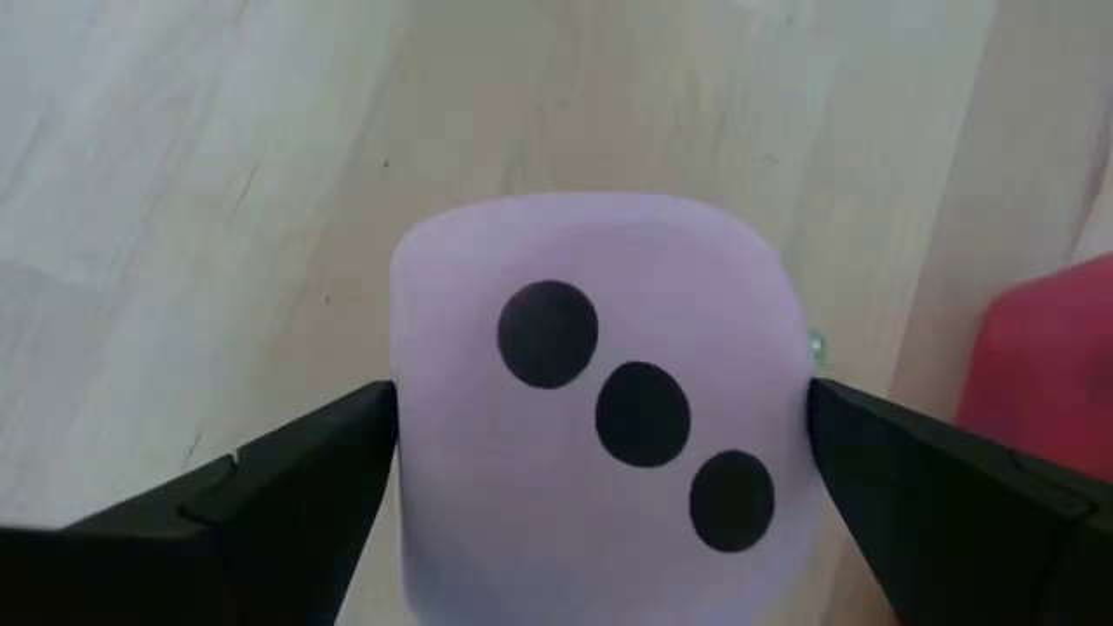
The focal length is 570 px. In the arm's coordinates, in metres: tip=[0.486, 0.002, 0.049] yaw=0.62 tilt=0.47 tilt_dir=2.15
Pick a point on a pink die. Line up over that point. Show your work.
Pink die: at (613, 487)
Where the gripper would land: (609, 404)
Gap right in the image ≈ 0.000 m
Gap up in the image ≈ -0.014 m
Image right, in the arm's axes = (cos(yaw), sin(yaw)) = (cos(0.62), sin(0.62)) = (0.814, 0.581)
Image up, in the arm's axes = (-sin(yaw), cos(yaw)) = (-0.581, 0.814)
Move = gap right × image right + gap up × image up = 0.000 × (0.814, 0.581) + (-0.014) × (-0.581, 0.814) = (0.008, -0.011) m
New position = tip + move = (0.486, 0.002) + (0.008, -0.011) = (0.494, -0.009) m
Distance to move = √(0.008² + (-0.011)²) = 0.014 m
Lined up already (within 0.02 m)? 0.014 < 0.02, so yes
